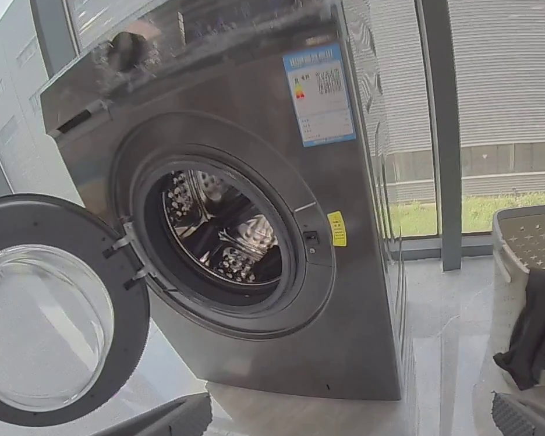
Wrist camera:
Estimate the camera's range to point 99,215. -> 61.4 centimeters.
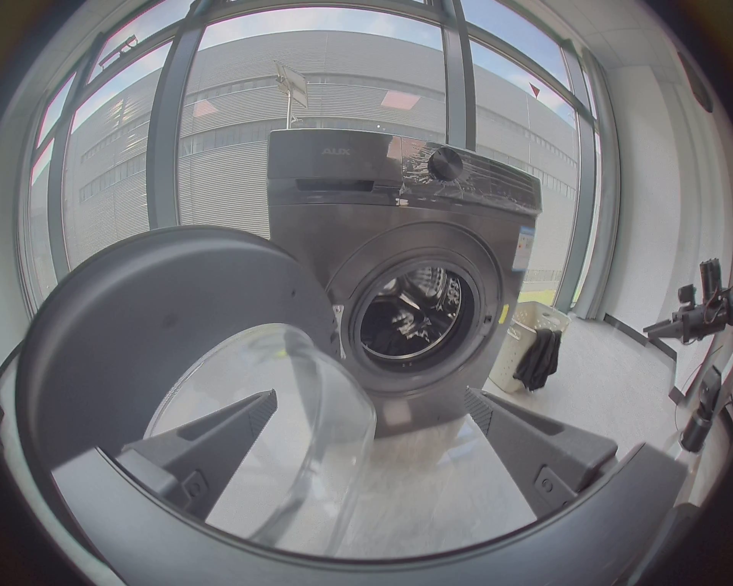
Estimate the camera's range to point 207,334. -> 10.9 centimeters.
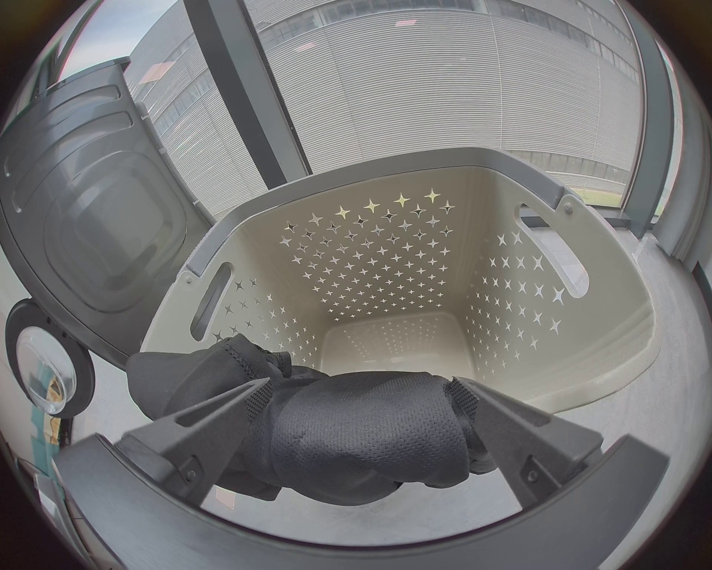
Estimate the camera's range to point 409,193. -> 23.3 centimeters.
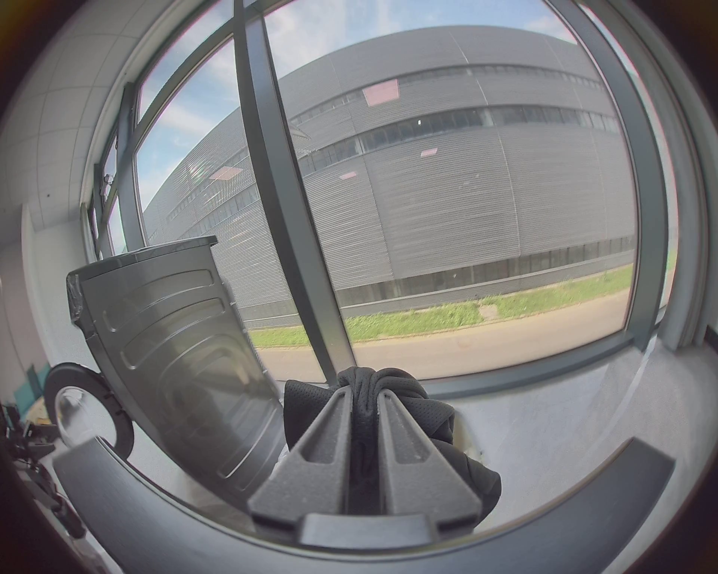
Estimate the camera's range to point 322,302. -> 65.2 centimeters.
